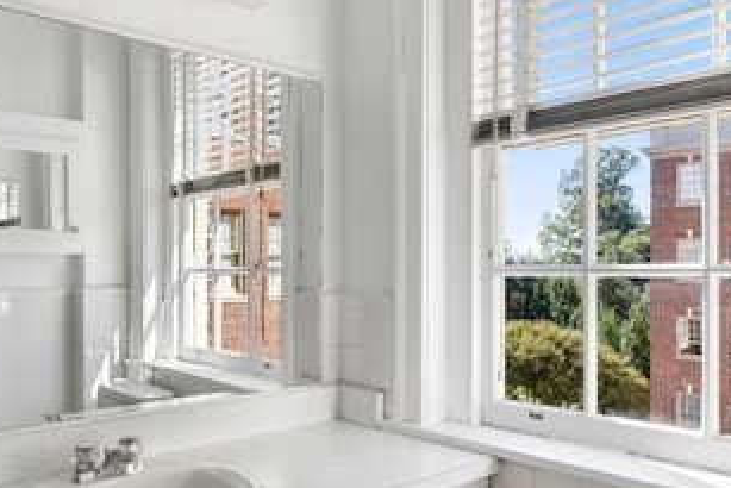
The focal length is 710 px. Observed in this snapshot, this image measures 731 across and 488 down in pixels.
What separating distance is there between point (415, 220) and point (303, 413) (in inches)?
23.9

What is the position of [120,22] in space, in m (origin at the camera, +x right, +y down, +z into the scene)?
(-0.56, -0.50, 1.60)

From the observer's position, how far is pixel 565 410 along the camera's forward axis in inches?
67.9

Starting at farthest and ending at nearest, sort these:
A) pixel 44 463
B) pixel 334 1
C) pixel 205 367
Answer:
1. pixel 334 1
2. pixel 205 367
3. pixel 44 463

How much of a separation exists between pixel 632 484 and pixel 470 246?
71 centimetres

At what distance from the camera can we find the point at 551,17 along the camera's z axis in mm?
1760

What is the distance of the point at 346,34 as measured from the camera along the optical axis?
6.81ft

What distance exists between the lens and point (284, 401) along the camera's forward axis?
1.88 metres

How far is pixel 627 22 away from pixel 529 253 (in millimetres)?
562

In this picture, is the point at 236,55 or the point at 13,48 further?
the point at 236,55

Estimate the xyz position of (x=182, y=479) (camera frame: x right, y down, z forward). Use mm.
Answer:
(-391, 500, 1451)

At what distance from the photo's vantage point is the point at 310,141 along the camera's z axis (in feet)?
6.56

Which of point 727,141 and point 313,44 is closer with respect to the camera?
point 727,141

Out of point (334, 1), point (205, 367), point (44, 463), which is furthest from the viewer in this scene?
point (334, 1)

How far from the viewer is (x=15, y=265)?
1442mm

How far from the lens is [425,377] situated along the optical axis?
6.13 ft

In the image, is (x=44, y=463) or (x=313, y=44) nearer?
(x=44, y=463)

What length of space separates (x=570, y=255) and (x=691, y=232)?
0.27 metres

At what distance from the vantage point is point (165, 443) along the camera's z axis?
5.27ft

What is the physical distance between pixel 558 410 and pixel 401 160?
2.45ft

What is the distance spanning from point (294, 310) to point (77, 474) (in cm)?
75

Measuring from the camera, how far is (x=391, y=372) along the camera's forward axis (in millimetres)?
1915

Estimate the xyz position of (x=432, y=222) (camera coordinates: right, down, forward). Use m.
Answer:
(0.17, -0.05, 1.91)
